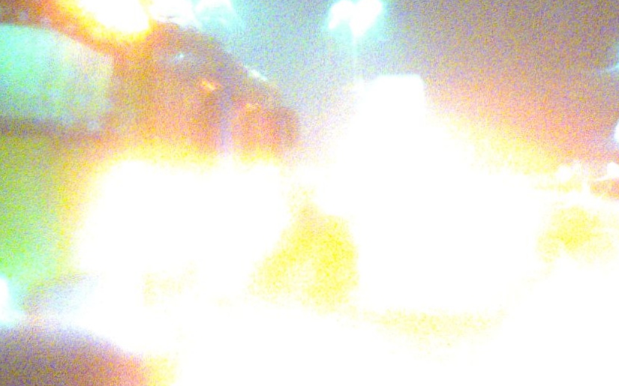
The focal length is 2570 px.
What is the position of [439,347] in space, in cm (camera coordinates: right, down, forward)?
(42, 49, 826)

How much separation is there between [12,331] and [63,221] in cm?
84

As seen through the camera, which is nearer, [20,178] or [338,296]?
[338,296]

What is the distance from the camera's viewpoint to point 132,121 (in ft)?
59.4

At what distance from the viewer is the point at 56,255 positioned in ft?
59.4

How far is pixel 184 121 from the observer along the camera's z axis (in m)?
18.2

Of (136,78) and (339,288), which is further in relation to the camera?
(136,78)

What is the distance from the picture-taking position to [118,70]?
18.1 m

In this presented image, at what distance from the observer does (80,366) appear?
1809 cm

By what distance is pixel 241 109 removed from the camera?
25.4m

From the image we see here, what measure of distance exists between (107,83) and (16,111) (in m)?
0.66

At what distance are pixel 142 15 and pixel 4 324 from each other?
7.72 ft

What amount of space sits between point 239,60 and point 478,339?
1738cm

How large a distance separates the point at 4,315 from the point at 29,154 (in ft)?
3.74

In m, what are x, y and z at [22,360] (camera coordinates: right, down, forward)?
(-2.01, 1.17, 18.16)

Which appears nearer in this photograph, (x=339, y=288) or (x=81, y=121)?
(x=339, y=288)

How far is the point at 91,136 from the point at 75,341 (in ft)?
4.70

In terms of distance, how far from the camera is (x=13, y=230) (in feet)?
59.4

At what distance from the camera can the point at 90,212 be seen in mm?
18096

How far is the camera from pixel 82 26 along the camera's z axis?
712 inches

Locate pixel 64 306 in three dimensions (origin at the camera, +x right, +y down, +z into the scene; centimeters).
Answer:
(-170, 79, 1809)
